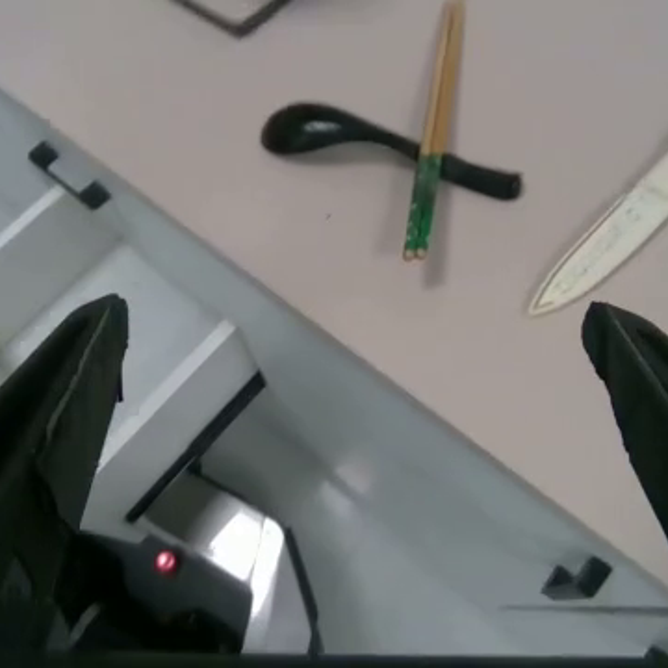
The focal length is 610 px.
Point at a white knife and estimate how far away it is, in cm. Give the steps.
Location: (644, 206)
Edge pixels: (631, 190), (663, 221)
Apparent span = √((663 − 631)² + (221 − 190)²) = 45 px
Actual span ≈ 2.6 cm
Distance = focal length × actual span / apparent span = 610 × 2.6 / 45 = 35.2 cm
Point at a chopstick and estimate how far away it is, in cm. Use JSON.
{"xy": [442, 86], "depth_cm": 41.2}
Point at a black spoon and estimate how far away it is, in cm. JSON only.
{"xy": [310, 127], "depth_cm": 38.3}
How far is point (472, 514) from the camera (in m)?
0.52
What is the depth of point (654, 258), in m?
0.35
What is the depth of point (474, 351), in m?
0.33
